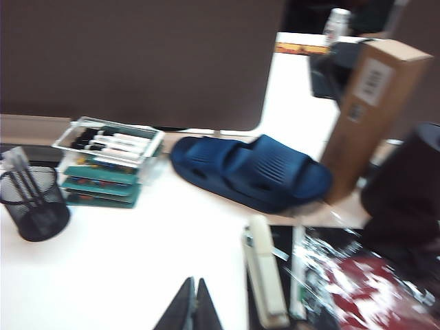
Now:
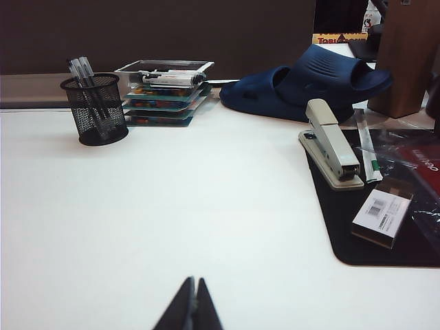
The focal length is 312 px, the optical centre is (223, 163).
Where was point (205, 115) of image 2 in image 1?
[154, 186]
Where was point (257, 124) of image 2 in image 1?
[205, 208]
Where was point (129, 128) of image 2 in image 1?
[71, 207]
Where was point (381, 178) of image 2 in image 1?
[304, 315]
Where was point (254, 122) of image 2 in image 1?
[202, 204]
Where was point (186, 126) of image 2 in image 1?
[132, 206]
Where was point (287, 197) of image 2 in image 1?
out of view
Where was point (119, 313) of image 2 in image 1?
out of view
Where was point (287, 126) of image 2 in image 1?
[233, 214]
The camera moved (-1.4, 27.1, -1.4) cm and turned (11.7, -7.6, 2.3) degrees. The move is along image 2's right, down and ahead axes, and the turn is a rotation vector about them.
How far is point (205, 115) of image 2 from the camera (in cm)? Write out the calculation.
Same point in image 1: (154, 186)
Lens distortion: small
Corrected for the turn = (154, 186) rotated by (-11.7, 7.6, -2.3) degrees = (197, 253)
Disparity in y = 253 − 115 = 138 px
Pixels from centre = 253 − 163 = 90 px
Depth = (focal length × move down − pixels from centre × move ahead) ÷ disparity = (312 × 27.1 − 90 × (-1.4)) ÷ 138 = (8455.2 − (-126)) ÷ 138 = 8581.2 ÷ 138 = 62.2 cm
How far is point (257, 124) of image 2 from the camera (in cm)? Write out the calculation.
Same point in image 1: (205, 208)
Lens distortion: small
Corrected for the turn = (205, 208) rotated by (-11.7, 7.6, -2.3) degrees = (250, 276)
Disparity in y = 276 − 124 = 152 px
Pixels from centre = 276 − 163 = 113 px
Depth = (focal length × move down − pixels from centre × move ahead) ÷ disparity = (312 × 27.1 − 113 × (-1.4)) ÷ 152 = (8455.2 − (-158.2)) ÷ 152 = 8613.4 ÷ 152 = 56.7 cm
